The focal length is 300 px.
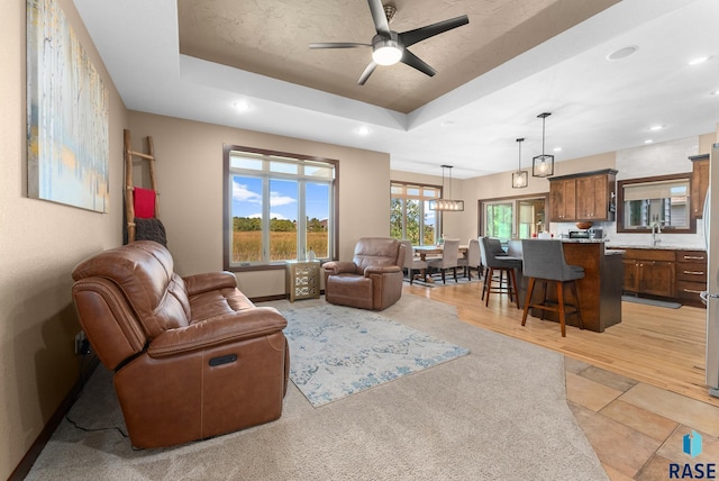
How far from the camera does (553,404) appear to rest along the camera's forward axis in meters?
1.97

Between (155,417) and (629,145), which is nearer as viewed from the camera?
(155,417)

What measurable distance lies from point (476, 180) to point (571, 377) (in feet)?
23.9

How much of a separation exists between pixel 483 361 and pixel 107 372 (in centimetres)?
308

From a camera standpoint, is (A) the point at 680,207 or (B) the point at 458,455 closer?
(B) the point at 458,455

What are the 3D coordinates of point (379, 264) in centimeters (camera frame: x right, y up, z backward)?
(31, -38, -479)

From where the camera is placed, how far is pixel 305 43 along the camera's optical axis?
9.92ft

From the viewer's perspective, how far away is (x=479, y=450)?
5.10ft

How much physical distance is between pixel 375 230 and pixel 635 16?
14.3 feet

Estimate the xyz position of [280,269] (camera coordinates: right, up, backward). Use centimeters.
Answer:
(-129, -47, -492)

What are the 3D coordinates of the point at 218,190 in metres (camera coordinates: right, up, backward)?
(-2.07, 0.74, -4.43)

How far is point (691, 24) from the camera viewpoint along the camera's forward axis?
88.7 inches

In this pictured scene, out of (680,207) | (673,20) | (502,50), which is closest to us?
(673,20)

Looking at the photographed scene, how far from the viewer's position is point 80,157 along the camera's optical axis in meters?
2.02

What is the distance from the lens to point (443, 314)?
4.09 metres

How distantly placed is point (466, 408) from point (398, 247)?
118 inches

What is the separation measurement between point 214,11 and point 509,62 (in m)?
2.94

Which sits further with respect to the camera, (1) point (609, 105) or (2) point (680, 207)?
(2) point (680, 207)

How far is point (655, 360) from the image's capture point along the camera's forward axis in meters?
2.65

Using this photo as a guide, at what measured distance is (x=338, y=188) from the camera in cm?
543

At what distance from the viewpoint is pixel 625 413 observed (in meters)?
1.88

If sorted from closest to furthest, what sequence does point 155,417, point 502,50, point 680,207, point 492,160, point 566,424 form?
point 155,417
point 566,424
point 502,50
point 680,207
point 492,160

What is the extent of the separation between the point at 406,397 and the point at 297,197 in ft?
12.8
